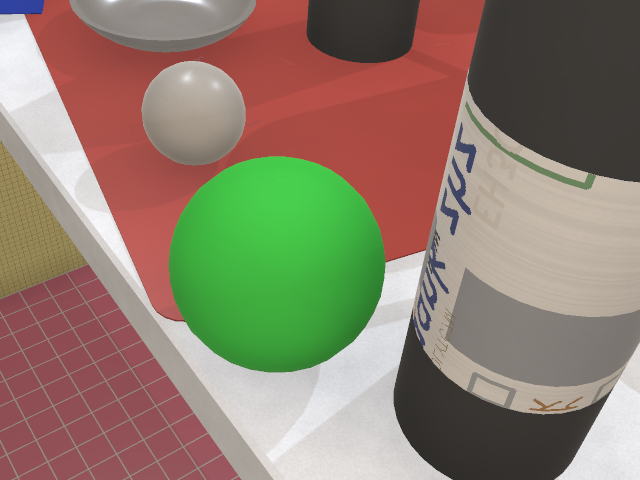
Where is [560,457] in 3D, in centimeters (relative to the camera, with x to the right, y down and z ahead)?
(6.8, 6.2, 21.1)

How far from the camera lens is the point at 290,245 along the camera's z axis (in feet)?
0.657

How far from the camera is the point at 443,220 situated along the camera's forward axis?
181 mm

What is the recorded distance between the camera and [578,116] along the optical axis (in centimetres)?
13.6

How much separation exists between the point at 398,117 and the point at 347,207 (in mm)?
159

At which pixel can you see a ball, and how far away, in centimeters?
(277, 264), 19.9 centimeters

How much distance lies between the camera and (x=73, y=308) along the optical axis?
115.0cm

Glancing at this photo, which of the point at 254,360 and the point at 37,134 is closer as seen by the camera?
the point at 254,360

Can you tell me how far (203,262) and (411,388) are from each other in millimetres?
71

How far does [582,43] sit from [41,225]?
1.094 m

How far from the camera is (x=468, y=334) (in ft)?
0.603

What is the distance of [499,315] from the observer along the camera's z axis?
6.84 inches

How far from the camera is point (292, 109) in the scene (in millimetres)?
359

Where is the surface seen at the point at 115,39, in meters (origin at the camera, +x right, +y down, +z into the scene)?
(-0.101, -0.099, 0.367)

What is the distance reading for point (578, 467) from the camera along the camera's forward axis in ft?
0.743

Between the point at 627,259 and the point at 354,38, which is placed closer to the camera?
the point at 627,259

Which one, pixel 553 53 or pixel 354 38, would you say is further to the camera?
pixel 354 38

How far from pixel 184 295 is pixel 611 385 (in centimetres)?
11.8
